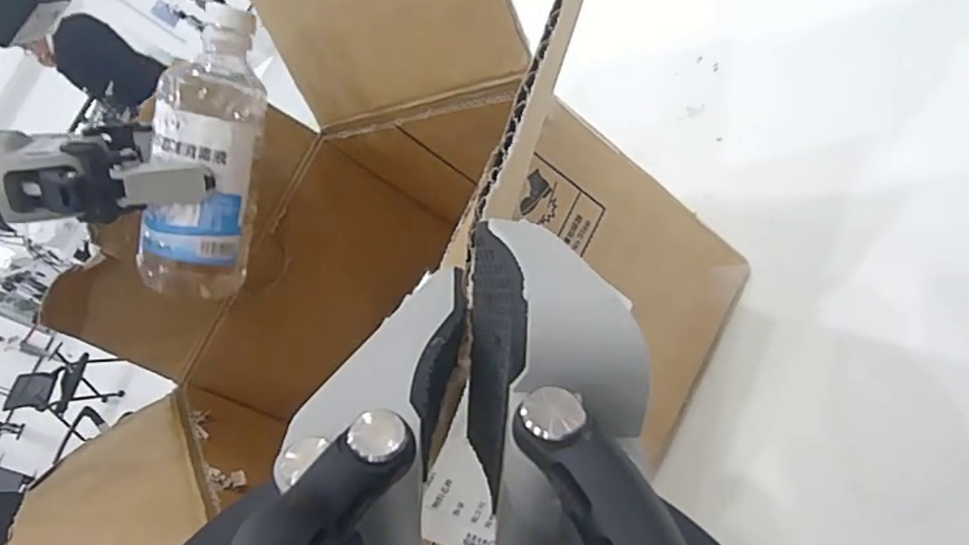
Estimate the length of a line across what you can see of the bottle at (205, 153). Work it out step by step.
True span ≈ 17.2 cm
Edge pixels: (189, 295), (222, 5)
Span in pixels = sqrt((222 - 189)^2 + (295 - 5)^2) = 292 px
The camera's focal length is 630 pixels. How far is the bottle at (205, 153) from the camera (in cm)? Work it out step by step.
Depth = focal length * true span / span in pixels = 630 * 17.2 / 292 = 37.1 cm
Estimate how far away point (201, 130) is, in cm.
35.3
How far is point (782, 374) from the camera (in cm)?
27.9
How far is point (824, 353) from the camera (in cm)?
26.8
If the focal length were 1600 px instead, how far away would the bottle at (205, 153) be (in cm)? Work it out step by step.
Depth = focal length * true span / span in pixels = 1600 * 17.2 / 292 = 94.2 cm
